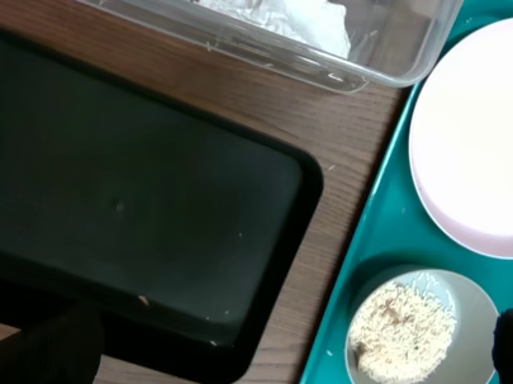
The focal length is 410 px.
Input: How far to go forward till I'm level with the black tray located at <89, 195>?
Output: 0.201 meters in the pointing direction.
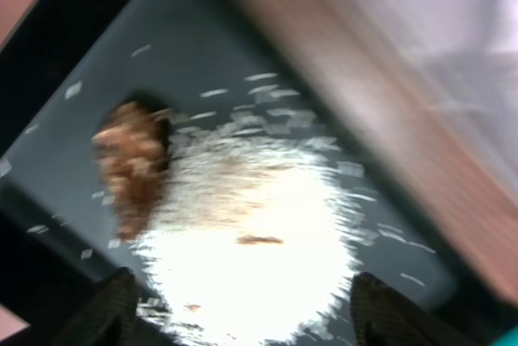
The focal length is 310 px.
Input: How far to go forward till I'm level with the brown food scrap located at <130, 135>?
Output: 0.075 meters in the pointing direction.
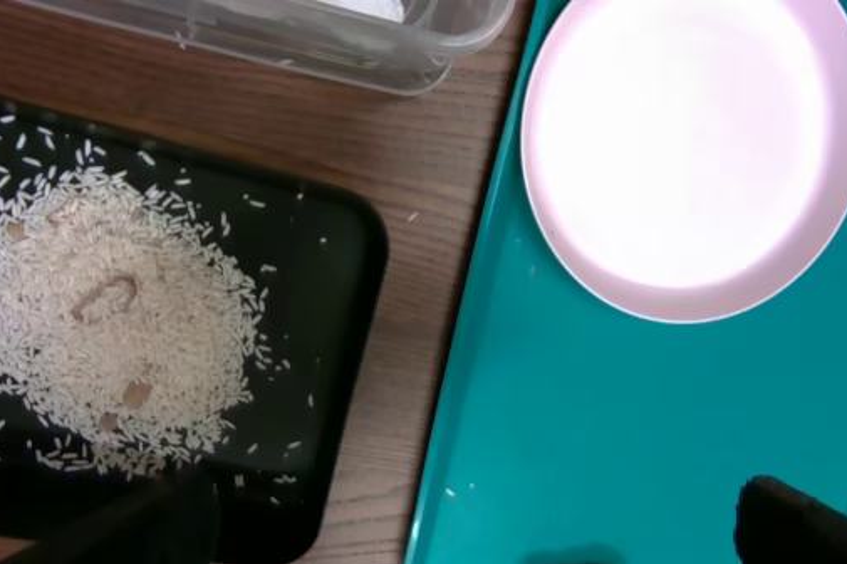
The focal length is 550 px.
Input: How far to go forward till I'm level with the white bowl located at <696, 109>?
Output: 0.230 meters in the pointing direction.
